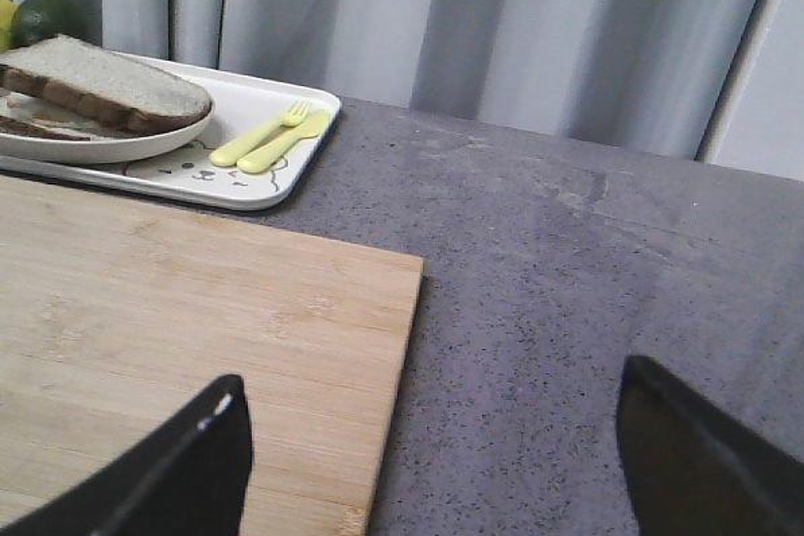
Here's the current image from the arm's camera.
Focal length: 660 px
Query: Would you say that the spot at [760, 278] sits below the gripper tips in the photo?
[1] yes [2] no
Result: 2
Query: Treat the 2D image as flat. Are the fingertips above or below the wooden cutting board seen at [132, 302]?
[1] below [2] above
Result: 1
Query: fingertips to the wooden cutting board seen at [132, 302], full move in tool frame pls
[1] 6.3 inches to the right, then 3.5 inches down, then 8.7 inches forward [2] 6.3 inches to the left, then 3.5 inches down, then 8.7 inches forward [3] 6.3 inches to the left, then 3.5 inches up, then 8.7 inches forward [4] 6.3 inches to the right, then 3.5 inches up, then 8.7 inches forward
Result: 2
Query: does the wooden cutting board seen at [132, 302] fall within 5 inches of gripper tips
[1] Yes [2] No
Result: 2
